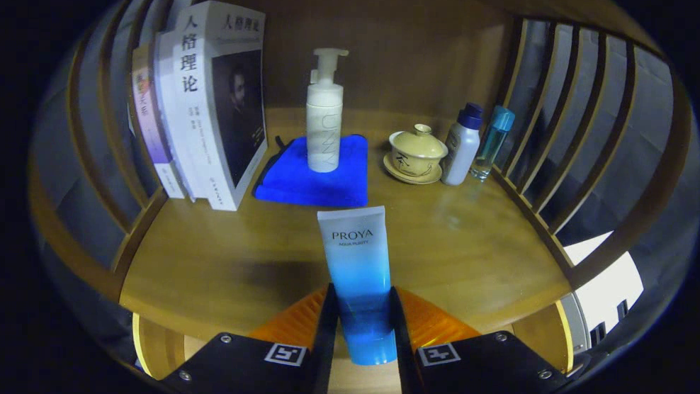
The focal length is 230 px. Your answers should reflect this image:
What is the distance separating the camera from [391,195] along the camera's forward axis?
0.30 m

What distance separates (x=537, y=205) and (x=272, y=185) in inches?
14.69

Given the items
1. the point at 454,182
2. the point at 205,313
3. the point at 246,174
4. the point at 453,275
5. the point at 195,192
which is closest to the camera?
the point at 205,313

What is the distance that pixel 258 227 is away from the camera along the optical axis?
0.24m

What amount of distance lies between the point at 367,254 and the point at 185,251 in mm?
212

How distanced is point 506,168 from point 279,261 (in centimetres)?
38.6

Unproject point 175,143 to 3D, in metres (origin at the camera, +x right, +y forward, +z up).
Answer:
(-0.188, 0.190, 0.063)

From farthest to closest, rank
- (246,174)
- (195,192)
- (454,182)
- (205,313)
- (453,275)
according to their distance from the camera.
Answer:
(454,182), (246,174), (195,192), (453,275), (205,313)

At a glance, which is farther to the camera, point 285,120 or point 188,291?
point 285,120

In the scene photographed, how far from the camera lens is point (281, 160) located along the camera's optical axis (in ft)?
1.01

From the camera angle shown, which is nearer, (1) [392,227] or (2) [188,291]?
(2) [188,291]

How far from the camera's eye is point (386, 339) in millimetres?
112

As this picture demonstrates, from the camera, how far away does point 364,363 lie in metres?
0.11

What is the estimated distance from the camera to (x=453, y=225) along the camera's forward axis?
26.5 centimetres

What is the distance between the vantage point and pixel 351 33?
0.26 metres

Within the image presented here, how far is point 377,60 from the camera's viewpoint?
0.969ft

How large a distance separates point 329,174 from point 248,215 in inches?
4.68

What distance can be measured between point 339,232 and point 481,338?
0.09 meters

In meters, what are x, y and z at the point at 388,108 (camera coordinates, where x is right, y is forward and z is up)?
(0.063, 0.359, 0.169)

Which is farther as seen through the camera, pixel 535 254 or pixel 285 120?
pixel 285 120

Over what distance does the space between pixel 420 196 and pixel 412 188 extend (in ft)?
0.07

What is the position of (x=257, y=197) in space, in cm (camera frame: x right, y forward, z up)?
(-11.6, 27.4, -0.1)

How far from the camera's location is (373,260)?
0.384 feet
